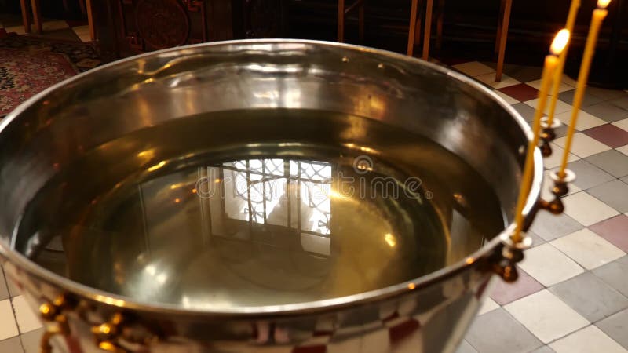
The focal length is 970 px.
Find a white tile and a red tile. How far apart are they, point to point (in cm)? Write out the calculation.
White tile: at (545, 315), depth ≈ 216.6 cm
Red tile: at (515, 289), depth ≈ 224.9 cm
Gap in the image plane ≈ 7.1 cm
Depth gap = 224.9 - 216.6 = 8.3 cm
Straight-line distance = √(gap in the image plane² + depth gap²) = √(7.1² + 8.3²) = 10.9 cm
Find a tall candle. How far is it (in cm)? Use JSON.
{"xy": [537, 128], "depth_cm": 117.7}
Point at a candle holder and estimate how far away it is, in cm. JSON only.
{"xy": [558, 191], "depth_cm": 136.1}
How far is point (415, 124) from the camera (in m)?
1.751
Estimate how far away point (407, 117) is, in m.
1.757
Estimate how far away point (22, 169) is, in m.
1.548
